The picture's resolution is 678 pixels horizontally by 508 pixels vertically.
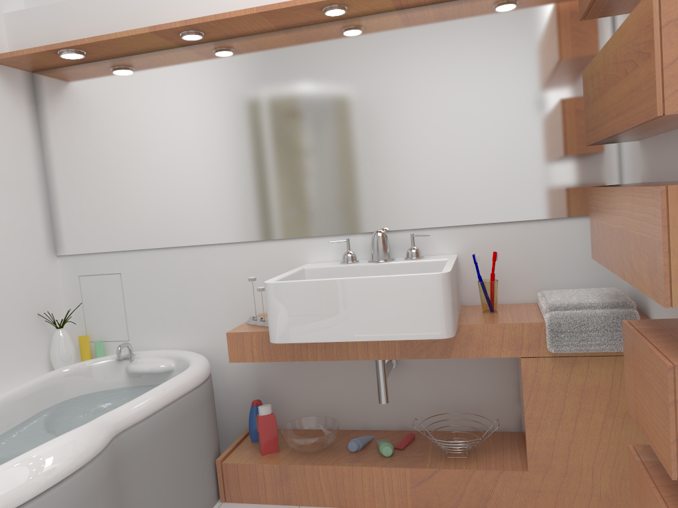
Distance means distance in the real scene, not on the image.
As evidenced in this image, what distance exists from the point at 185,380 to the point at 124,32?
1.42m

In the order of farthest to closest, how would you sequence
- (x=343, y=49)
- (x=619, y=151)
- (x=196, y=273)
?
1. (x=196, y=273)
2. (x=343, y=49)
3. (x=619, y=151)

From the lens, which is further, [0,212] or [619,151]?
[0,212]

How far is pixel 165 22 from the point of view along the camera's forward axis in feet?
8.13

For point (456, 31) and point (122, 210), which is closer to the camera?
point (456, 31)

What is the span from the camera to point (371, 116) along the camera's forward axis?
8.00ft

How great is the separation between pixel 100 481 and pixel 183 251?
1292 millimetres

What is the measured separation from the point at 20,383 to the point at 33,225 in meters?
0.73

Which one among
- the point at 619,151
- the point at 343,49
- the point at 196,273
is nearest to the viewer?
the point at 619,151

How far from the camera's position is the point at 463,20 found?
2.31 meters

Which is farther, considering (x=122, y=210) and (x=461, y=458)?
(x=122, y=210)

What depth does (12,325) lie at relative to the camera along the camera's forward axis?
260 centimetres

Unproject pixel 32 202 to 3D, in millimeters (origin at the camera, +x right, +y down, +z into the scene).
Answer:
(-1439, -241, 2759)

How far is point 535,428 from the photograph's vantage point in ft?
6.78

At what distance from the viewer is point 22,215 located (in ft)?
8.83

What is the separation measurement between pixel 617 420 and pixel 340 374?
112 cm

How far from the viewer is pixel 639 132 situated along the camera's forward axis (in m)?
1.55

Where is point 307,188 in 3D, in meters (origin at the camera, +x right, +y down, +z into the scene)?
(-0.14, -0.28, 2.54)

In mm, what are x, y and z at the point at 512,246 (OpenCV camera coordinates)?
(697, -31, 2364)

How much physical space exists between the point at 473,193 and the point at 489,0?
0.75m

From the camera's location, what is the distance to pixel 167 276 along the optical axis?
276 centimetres

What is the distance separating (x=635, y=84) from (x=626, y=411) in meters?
1.19

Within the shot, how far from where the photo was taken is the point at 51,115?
111 inches
